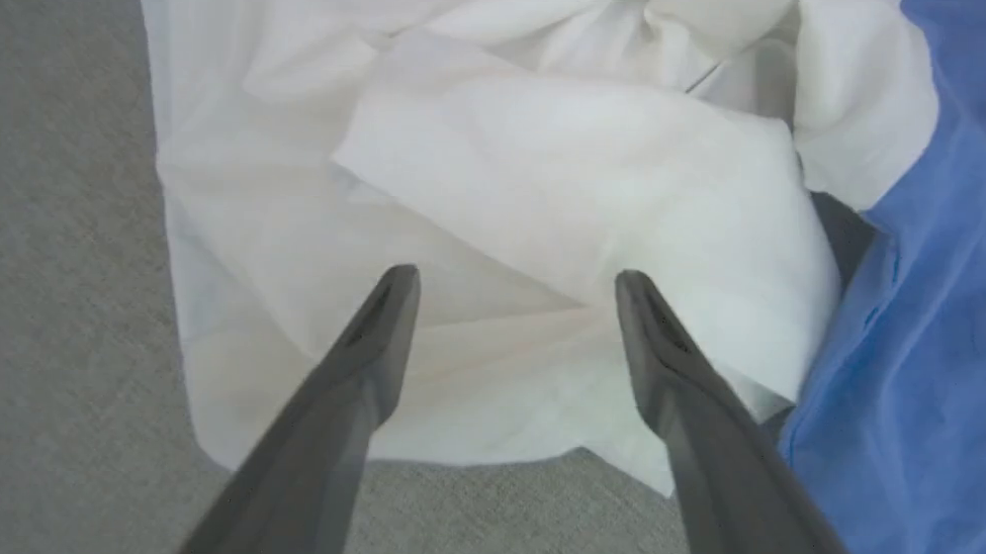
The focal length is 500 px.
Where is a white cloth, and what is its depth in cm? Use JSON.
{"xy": [491, 66], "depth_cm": 12.3}
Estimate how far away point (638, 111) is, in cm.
12.3
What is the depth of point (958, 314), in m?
0.15
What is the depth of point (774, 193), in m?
0.12
